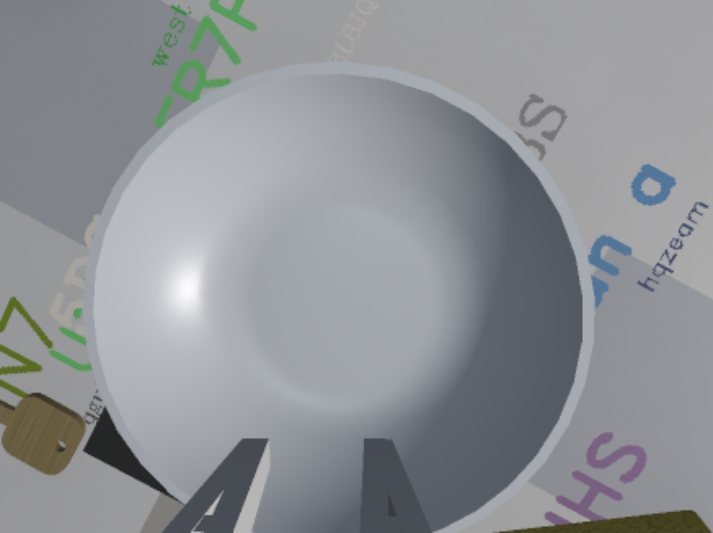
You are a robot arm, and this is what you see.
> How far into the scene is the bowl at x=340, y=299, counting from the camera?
About 8.2 in
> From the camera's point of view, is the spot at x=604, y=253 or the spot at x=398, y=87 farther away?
The spot at x=604, y=253
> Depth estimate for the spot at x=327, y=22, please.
About 7.7 in
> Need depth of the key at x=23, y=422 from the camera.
About 8.8 in
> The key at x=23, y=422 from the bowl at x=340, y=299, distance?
About 4.6 in
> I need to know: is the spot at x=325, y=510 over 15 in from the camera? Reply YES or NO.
NO
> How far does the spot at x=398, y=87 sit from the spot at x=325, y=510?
About 4.9 in
